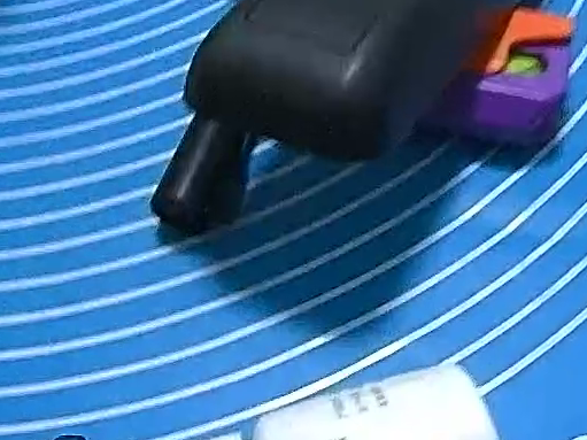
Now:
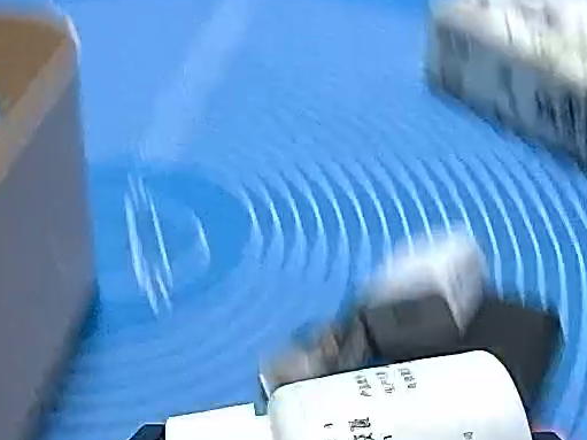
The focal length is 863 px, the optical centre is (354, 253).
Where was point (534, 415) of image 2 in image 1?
[536, 5]
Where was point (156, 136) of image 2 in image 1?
out of view
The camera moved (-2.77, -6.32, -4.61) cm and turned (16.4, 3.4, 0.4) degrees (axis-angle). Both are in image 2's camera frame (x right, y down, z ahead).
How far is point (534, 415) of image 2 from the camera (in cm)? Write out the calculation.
Same point in image 1: (536, 5)
Lens distortion: too large to triangulate
Depth: about 32.0 cm
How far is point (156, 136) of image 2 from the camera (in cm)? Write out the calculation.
Same point in image 1: out of view, so can't triangulate
Depth: about 45.2 cm
